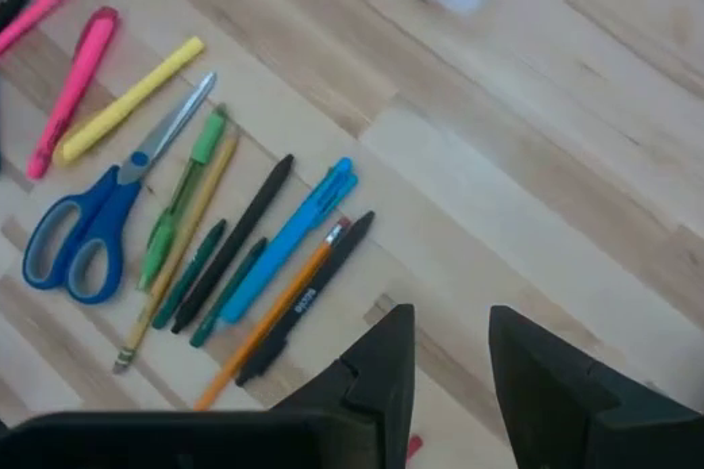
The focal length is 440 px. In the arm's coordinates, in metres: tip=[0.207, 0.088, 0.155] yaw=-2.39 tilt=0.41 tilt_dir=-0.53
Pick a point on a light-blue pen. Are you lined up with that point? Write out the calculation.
Light-blue pen: at (291, 237)
Going straight down, the gripper lands at: (461, 285)
Offset right in the image ≈ -0.112 m
Offset up in the image ≈ 0.031 m
Image right, in the arm's axes = (cos(yaw), sin(yaw)) = (cos(-2.39), sin(-2.39)) = (-0.731, -0.683)
Image up, in the arm's axes = (-sin(yaw), cos(yaw)) = (0.683, -0.731)
Move = offset right · image right + offset up · image up = -0.112 · (-0.731, -0.683) + 0.031 · (0.683, -0.731) = (0.103, 0.054) m
New position = tip + move = (0.207, 0.088) + (0.103, 0.054) = (0.310, 0.142) m
Distance to move = √(0.103² + 0.054²) = 0.116 m
Lined up (within 0.02 m)? 0.116 ≥ 0.02, so no
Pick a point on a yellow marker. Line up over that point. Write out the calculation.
Yellow marker: at (129, 97)
Going straight down, the gripper lands at: (461, 285)
Offset right in the image ≈ -0.236 m
Offset up in the image ≈ 0.131 m
Image right, in the arm's axes = (cos(yaw), sin(yaw)) = (cos(-2.39), sin(-2.39)) = (-0.731, -0.683)
Image up, in the arm's axes = (-sin(yaw), cos(yaw)) = (0.683, -0.731)
Move = offset right · image right + offset up · image up = -0.236 · (-0.731, -0.683) + 0.131 · (0.683, -0.731) = (0.262, 0.065) m
New position = tip + move = (0.207, 0.088) + (0.262, 0.065) = (0.469, 0.153) m
Distance to move = √(0.262² + 0.065²) = 0.270 m
Lined up to begin with (within 0.02 m)? 0.270 ≥ 0.02, so no
